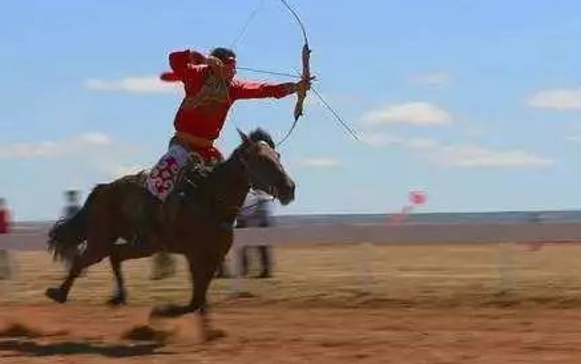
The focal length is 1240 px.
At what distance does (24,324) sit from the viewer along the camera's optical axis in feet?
45.7

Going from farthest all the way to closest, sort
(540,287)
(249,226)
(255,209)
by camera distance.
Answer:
(249,226) → (540,287) → (255,209)

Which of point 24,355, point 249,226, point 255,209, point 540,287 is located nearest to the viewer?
point 24,355

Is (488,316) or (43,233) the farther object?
(43,233)

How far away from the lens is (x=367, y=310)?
54.6 feet

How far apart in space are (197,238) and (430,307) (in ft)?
16.0

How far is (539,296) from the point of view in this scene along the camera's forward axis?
17.1 metres

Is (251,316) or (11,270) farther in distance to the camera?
(11,270)

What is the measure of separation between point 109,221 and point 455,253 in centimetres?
1665

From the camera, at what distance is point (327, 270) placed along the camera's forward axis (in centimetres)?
2318

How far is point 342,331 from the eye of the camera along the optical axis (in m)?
13.5

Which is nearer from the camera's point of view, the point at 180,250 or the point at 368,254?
the point at 180,250

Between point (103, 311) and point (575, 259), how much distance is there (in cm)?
1267

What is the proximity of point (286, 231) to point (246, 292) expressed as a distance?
4.00 ft

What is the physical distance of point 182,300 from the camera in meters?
18.2

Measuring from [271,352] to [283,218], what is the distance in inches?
2103

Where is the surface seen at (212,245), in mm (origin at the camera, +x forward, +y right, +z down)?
(12822, -813, 655)

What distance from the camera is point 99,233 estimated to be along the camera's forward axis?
14.5 meters

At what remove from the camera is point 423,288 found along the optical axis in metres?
18.7

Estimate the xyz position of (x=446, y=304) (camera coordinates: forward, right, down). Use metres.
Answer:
(16.79, 2.10, 1.66)

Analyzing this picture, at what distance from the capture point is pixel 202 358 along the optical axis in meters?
11.3

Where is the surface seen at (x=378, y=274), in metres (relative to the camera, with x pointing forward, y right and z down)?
(21.34, 1.51, 1.59)

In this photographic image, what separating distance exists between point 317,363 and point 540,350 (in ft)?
6.97
